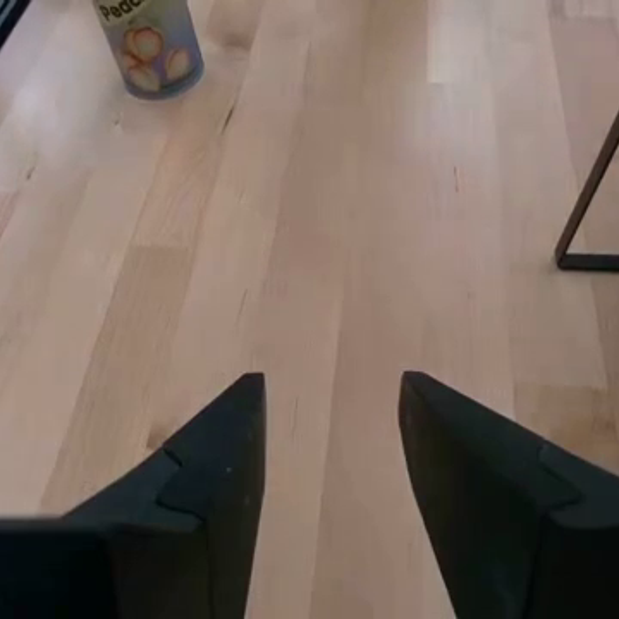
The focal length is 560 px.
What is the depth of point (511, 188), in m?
0.359
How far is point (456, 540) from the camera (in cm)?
8.0
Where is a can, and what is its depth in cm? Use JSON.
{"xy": [172, 54], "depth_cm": 41.2}
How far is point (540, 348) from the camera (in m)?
0.303
